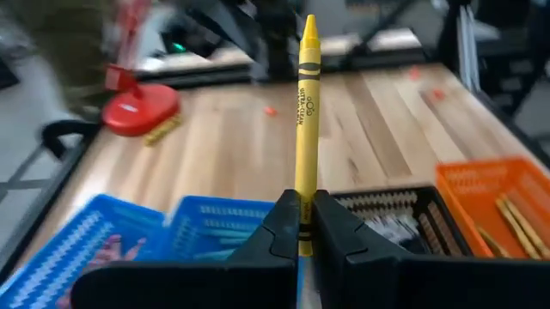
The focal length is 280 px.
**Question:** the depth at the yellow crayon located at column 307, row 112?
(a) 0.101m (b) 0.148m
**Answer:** a

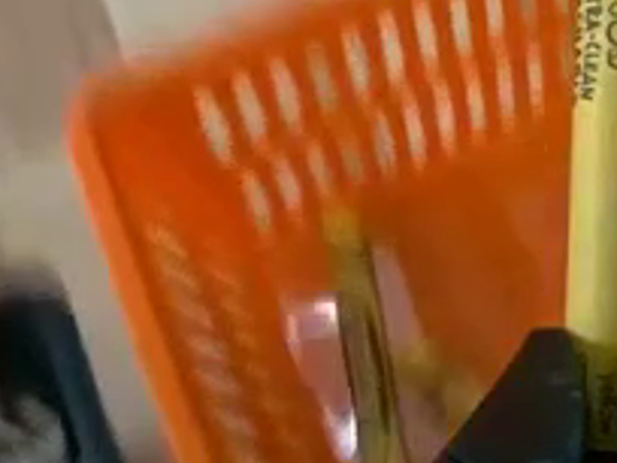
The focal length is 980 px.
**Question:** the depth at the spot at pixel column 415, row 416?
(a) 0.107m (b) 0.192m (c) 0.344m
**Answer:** b

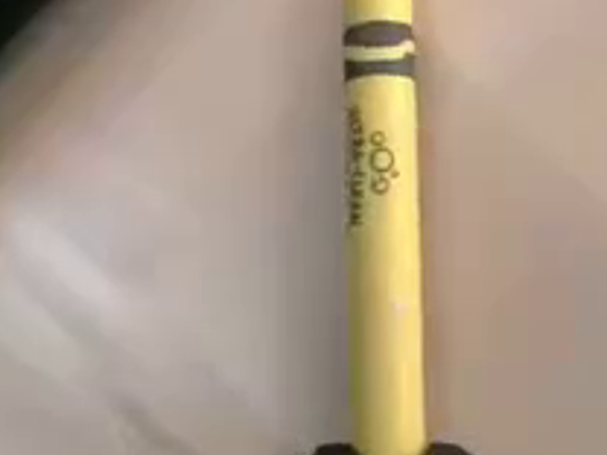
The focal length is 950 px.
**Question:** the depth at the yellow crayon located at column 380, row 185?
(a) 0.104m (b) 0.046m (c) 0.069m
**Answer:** a

